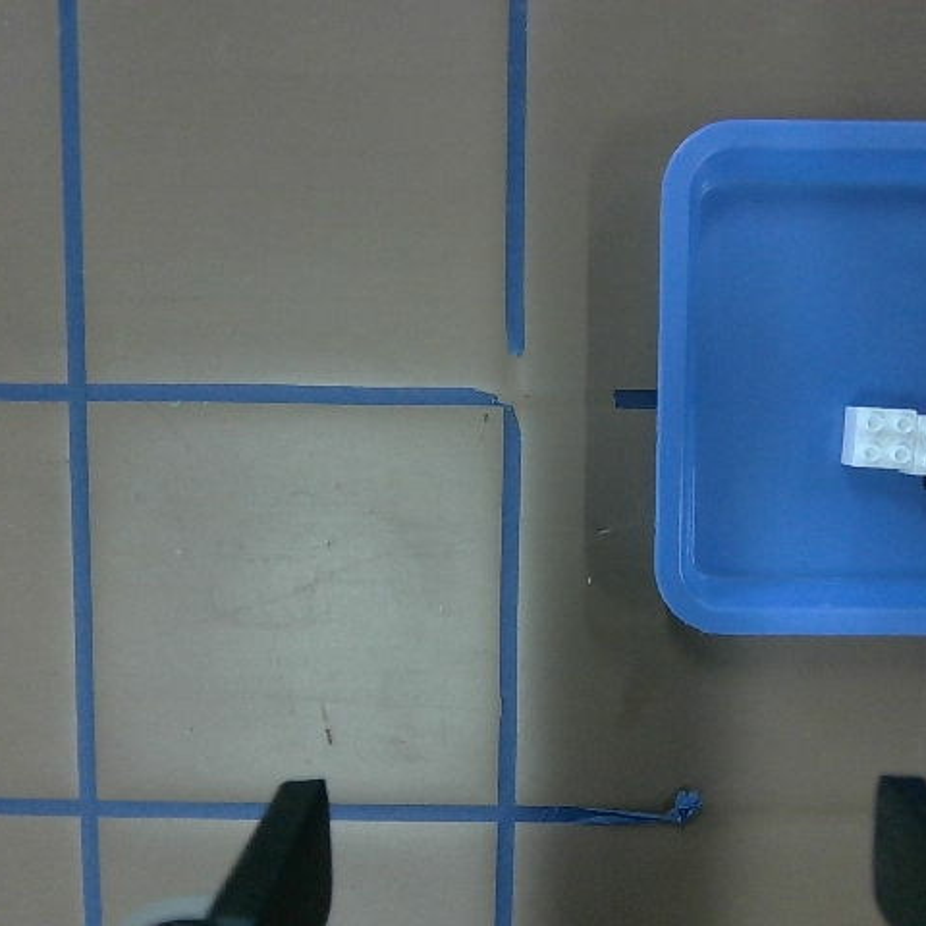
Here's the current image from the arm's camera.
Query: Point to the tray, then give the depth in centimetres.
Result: (689, 386), 49.2 centimeters
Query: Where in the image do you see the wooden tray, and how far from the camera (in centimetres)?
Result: Wooden tray not found
